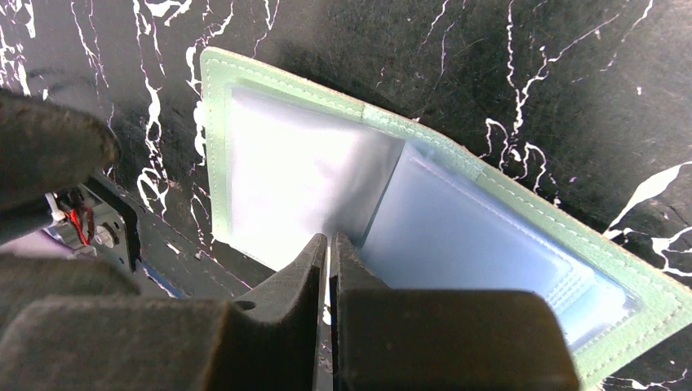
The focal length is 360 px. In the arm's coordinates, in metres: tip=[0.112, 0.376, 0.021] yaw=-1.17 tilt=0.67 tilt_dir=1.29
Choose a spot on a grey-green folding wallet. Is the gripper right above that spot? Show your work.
Grey-green folding wallet: pixel (327, 166)
Going straight down, the gripper lands at: (334, 235)
Gap right in the picture ≈ -0.002 m
Gap up in the picture ≈ 0.031 m
Picture right, in the arm's axes = (cos(yaw), sin(yaw)) = (cos(-1.17), sin(-1.17)) = (0.390, -0.921)
Picture up, in the arm's axes = (-sin(yaw), cos(yaw)) = (0.921, 0.390)
Move = gap right × picture right + gap up × picture up = -0.002 × (0.390, -0.921) + 0.031 × (0.921, 0.390) = (0.028, 0.014) m
New position = tip + move = (0.112, 0.376) + (0.028, 0.014) = (0.140, 0.390) m
Length of the move = √(0.028² + 0.014²) = 0.031 m
Lined up (within 0.02 m)? 0.031 ≥ 0.02, so no
